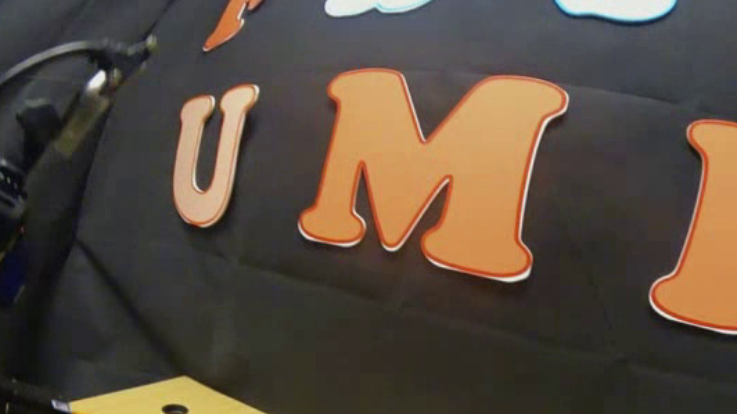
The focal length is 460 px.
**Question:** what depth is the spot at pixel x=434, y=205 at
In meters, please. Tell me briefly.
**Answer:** Looks like 0.587 m.

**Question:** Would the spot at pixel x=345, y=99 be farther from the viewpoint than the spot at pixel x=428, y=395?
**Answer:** yes

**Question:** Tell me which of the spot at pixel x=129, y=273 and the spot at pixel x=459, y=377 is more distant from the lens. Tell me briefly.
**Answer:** The spot at pixel x=129, y=273 is farther.

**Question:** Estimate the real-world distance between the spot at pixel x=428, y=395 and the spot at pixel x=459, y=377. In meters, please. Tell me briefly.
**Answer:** Roughly 0.060 m in a straight line.

